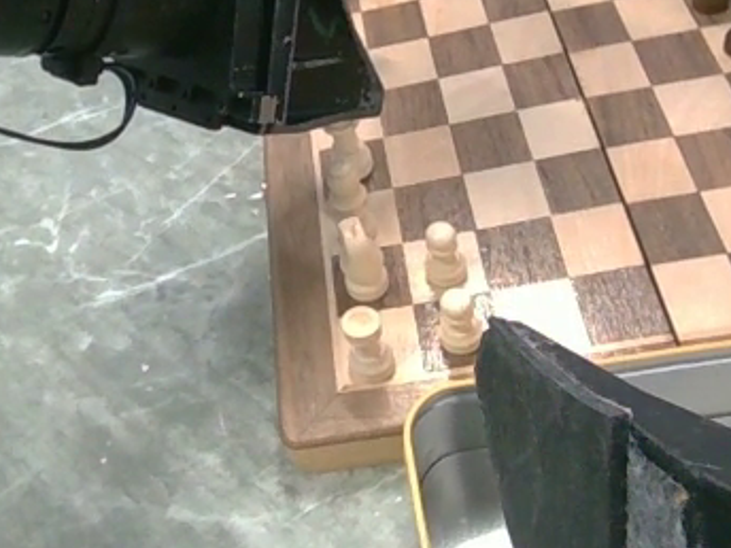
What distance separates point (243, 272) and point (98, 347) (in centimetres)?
7.3

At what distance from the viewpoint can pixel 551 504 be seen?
0.119 m

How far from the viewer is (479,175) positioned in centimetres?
39.9

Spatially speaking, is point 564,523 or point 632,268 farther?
point 632,268

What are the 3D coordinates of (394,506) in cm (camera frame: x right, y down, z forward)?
(0.9, 8.5, 34.6)

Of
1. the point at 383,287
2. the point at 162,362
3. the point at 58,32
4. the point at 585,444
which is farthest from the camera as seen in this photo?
the point at 162,362

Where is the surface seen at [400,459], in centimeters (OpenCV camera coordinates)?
(1.2, 6.9, 35.3)

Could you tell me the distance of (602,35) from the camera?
0.436 m

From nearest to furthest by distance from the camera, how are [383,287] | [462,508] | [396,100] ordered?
[462,508]
[383,287]
[396,100]

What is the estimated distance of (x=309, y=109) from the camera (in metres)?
0.344

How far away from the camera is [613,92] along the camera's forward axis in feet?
1.362

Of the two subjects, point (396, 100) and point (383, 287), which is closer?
point (383, 287)

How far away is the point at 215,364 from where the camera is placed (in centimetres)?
39.2

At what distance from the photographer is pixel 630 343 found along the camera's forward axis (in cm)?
34.4

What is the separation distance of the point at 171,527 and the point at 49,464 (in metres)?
0.064

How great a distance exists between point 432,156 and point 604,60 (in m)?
0.091

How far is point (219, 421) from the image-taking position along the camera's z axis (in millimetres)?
376

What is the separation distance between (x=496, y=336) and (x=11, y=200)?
386 mm

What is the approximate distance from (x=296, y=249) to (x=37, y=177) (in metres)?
0.174

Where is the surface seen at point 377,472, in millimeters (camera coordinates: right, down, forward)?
(3, 74, 354)

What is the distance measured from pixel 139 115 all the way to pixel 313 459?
0.236 meters

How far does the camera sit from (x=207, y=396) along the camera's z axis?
383 mm

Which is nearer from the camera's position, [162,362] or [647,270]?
[647,270]
